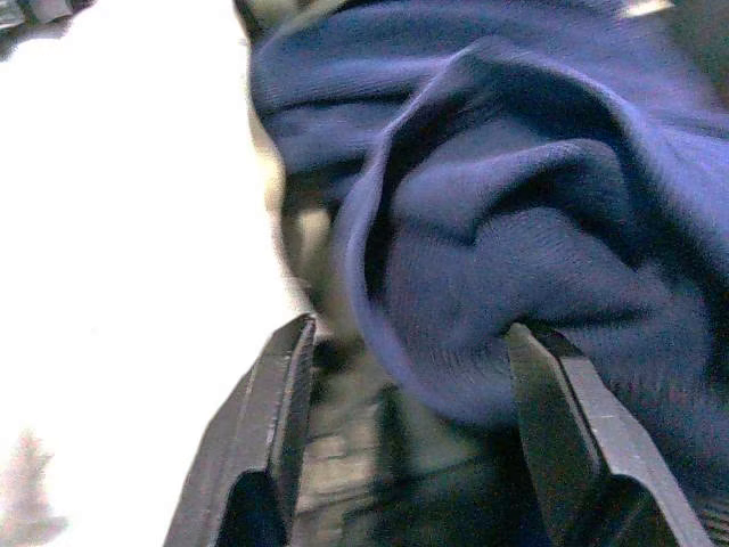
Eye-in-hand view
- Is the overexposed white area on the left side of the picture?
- Yes, the bright white area fills much of the left side.
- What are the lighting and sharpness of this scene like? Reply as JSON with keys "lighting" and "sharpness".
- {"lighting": "very bright on the left, dim elsewhere", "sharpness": "blurry"}
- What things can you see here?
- I can see two dark gripper fingers, a bunched-up piece of ribbed cloth, and a bright white area on the left.
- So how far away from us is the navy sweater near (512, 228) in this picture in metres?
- 0.101 metres
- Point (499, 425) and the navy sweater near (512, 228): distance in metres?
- 0.045 metres
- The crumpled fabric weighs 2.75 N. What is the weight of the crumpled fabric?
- 2.75 N
